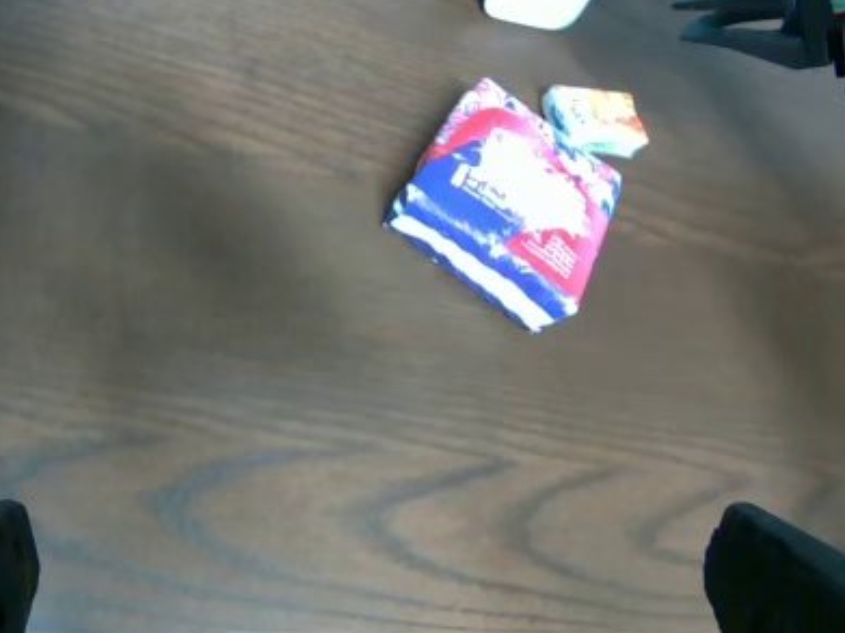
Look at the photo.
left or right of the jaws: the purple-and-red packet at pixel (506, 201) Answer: Right.
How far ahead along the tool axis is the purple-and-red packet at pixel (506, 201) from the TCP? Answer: Approximately 0.372 meters.
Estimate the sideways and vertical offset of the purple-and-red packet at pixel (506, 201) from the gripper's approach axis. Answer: Right by 0.090 meters, down by 0.078 meters.
